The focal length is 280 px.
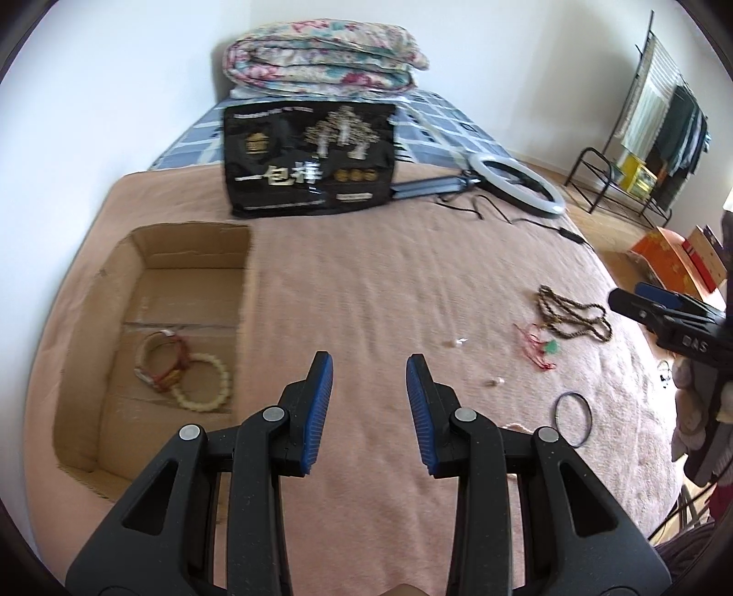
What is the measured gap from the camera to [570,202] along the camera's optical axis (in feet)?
4.559

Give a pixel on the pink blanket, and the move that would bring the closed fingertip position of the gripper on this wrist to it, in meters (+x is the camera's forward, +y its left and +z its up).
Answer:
[366, 293], offset (0.172, 0.001, 0.030)

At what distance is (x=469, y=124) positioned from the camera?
0.900 metres

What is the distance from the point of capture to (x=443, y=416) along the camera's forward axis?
75mm

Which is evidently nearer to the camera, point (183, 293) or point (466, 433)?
point (466, 433)

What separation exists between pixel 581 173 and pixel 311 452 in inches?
98.77

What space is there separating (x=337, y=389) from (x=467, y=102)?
1.720m

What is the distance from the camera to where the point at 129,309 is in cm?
22.8

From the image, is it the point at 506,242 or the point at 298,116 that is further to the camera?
the point at 506,242

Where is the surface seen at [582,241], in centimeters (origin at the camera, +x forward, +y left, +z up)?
(46.3, -45.4, 10.0)

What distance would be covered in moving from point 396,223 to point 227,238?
22.8 cm

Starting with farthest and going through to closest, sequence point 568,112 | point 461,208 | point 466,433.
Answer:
1. point 568,112
2. point 461,208
3. point 466,433

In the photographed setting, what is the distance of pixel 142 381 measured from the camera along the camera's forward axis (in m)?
0.190

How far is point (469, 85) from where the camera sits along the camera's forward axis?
123.3cm

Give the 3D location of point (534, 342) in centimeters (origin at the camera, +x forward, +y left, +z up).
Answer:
(29.0, -19.8, -6.3)

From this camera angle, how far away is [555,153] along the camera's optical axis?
1.575m

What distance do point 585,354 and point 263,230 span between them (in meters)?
0.458

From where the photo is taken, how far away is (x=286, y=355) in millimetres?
244
